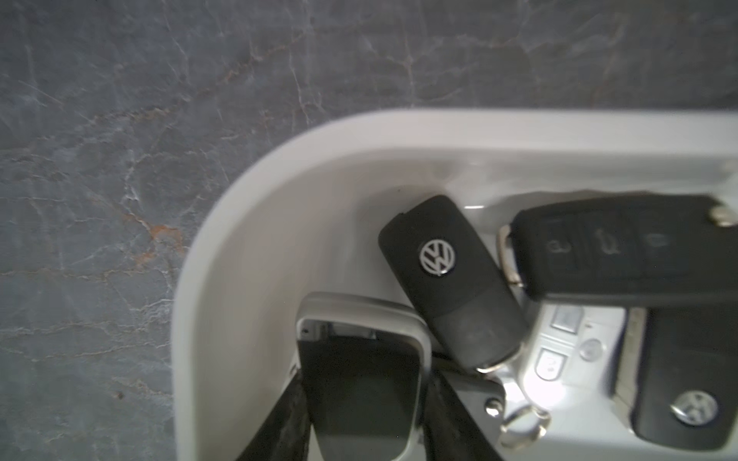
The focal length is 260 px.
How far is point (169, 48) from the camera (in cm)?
11.3
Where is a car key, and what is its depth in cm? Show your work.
Position in the image: (629, 250)
Opposite edges: (617, 197), (618, 305)
Size in pixels = √((618 - 617)² + (305 - 197)²) = 108 px
True size ≈ 3.4 cm
Depth = focal length × true size / size in pixels = 260 × 3.4 / 108 = 8.2 cm
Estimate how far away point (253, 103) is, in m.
0.112
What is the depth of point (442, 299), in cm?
9.6
